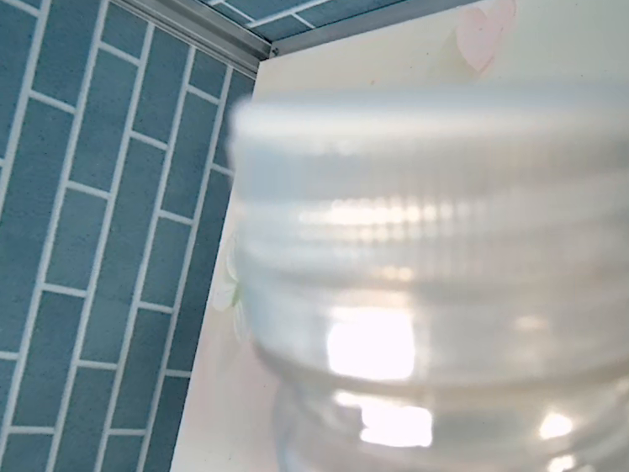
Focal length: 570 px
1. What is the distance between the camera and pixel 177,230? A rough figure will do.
68 cm
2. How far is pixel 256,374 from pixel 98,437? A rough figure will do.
21 cm
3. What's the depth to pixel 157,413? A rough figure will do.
67 cm
